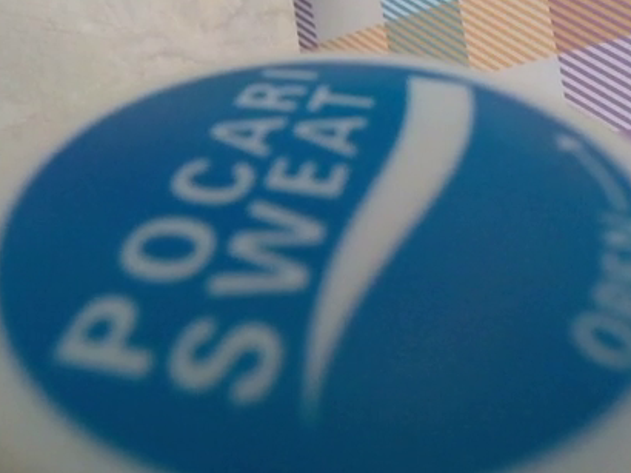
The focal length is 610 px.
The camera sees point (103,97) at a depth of 0.402 metres.
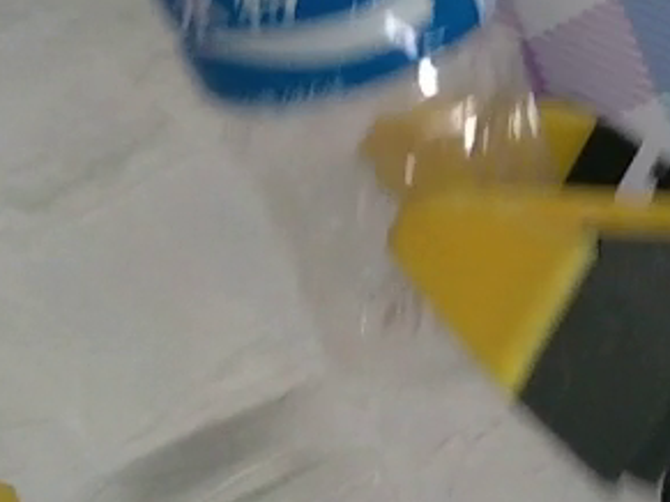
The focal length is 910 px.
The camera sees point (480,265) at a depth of 0.168 metres.
